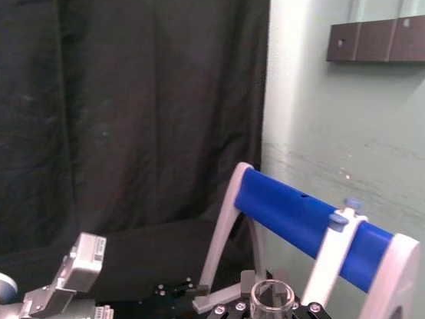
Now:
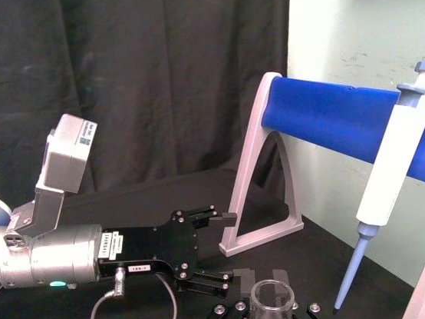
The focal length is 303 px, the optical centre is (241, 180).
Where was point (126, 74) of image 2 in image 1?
[117, 137]
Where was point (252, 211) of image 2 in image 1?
[224, 266]
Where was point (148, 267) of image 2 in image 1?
out of view
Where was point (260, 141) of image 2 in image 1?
[232, 218]
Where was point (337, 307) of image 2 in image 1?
out of view
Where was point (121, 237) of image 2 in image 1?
[112, 310]
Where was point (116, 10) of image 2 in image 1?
[113, 84]
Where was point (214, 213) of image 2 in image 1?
[190, 285]
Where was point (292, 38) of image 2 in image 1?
[268, 102]
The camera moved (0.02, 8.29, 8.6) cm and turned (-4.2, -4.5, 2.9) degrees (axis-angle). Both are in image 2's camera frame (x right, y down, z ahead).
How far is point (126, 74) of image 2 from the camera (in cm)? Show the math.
In image 1: (117, 137)
Lens distortion: small
With the camera's turn undone = (117, 137) rotated by (4.2, 4.5, -2.9) degrees = (140, 121)
Disparity in y = 121 − 74 = 47 px
Pixels from centre = 121 − 180 = -59 px
Depth = (focal length × move down − pixels from centre × move ahead) ÷ disparity = (303 × 8.29 − (-59) × 8.6) ÷ 47 = (2511.87 − (-507.4)) ÷ 47 = 3019.27 ÷ 47 = 64.2 cm
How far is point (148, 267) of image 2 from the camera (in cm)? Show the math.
In image 1: out of view, so can't triangulate
Depth by eye ≈ 30.6 cm
